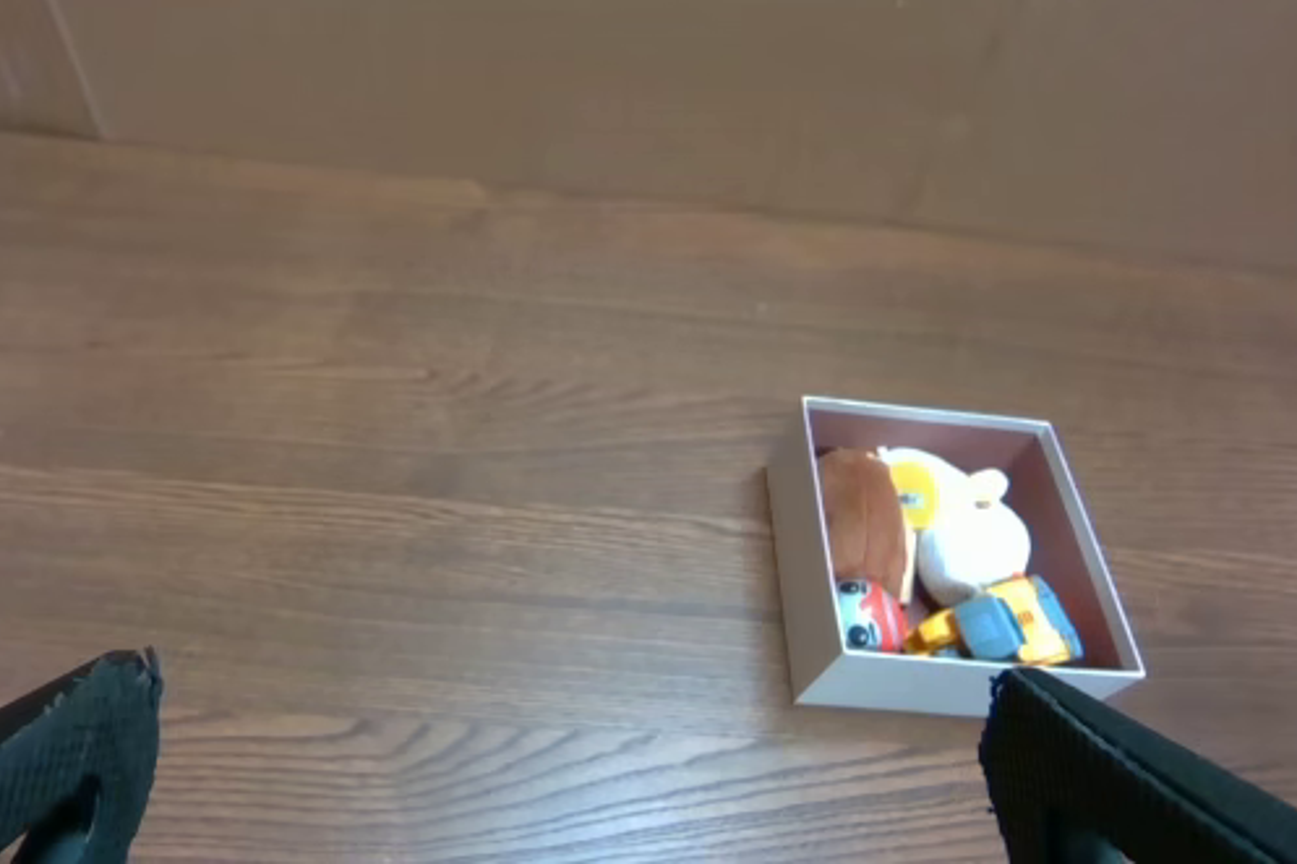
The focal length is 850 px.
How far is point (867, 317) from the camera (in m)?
0.797
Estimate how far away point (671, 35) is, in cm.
72.7
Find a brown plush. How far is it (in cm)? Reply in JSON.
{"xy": [862, 497], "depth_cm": 57.1}
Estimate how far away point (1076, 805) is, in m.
0.079
